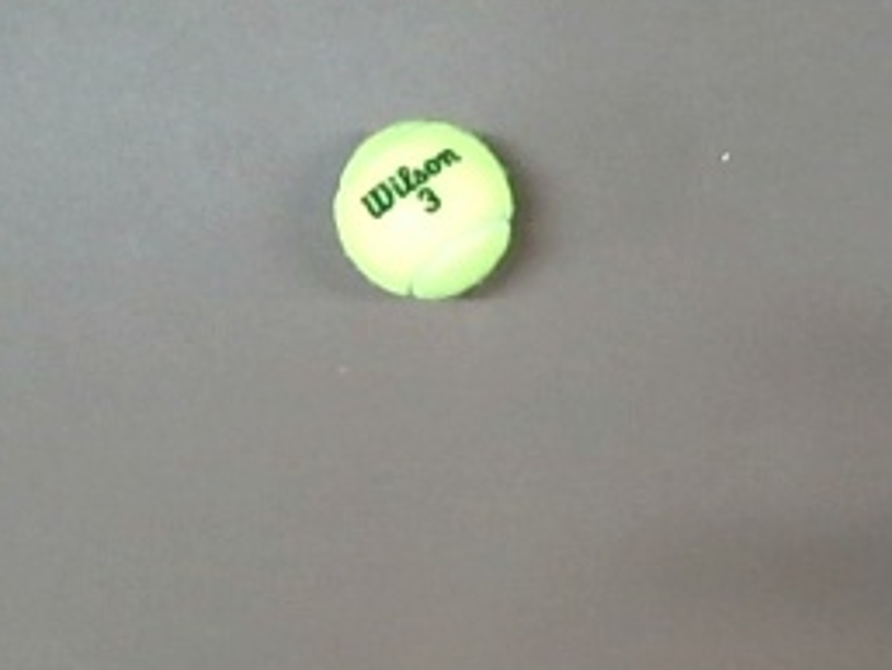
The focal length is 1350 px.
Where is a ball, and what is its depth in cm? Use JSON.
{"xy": [418, 213], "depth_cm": 49.8}
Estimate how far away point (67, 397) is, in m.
0.579
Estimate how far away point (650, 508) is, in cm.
58.2
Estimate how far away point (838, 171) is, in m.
0.553
